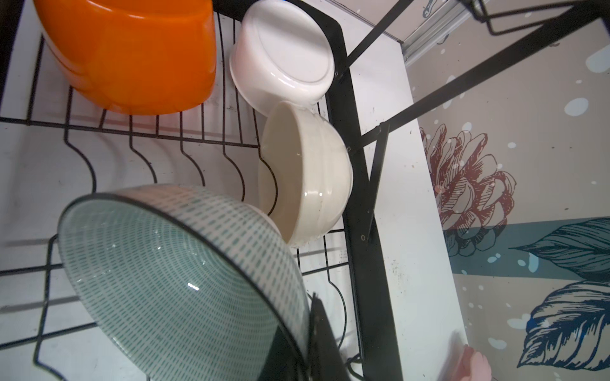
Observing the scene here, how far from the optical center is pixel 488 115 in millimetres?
410

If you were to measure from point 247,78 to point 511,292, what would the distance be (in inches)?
20.94

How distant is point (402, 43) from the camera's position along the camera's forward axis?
0.54 metres

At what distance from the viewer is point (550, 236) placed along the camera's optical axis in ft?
1.11

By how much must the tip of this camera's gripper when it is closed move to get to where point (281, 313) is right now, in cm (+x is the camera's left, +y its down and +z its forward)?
(0.6, -1.6, -3.2)

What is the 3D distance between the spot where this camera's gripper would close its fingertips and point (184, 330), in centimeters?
7.6

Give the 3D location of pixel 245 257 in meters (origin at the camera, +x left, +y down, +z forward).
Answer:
(0.017, 0.019, 0.063)

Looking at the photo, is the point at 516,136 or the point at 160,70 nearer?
the point at 160,70

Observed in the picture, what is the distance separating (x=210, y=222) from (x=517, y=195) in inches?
19.90

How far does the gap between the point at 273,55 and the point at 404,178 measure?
29.8 centimetres

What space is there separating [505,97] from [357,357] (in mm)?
476

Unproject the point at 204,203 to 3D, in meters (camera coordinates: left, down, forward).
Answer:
(0.033, 0.005, 0.071)

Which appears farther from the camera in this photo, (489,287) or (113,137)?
(489,287)

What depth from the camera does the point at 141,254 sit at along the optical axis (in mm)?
109

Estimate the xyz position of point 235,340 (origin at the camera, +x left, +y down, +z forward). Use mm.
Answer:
(38, 80, 119)

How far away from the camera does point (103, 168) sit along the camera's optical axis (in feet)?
0.56

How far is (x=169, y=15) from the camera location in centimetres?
13.0

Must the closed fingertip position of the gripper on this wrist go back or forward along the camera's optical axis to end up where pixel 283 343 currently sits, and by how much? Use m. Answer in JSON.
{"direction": "back", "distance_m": 0.027}

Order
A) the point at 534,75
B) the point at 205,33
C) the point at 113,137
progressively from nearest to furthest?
the point at 205,33
the point at 113,137
the point at 534,75

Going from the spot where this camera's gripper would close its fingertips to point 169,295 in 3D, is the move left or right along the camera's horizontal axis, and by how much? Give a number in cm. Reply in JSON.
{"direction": "left", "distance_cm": 7.5}

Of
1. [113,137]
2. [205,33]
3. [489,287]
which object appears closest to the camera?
[205,33]

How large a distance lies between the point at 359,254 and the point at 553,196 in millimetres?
341

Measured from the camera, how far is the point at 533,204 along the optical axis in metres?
0.35

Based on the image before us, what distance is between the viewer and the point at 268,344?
0.11 meters

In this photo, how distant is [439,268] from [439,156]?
240mm

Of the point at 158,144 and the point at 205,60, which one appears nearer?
the point at 205,60

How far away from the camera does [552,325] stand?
0.34 meters
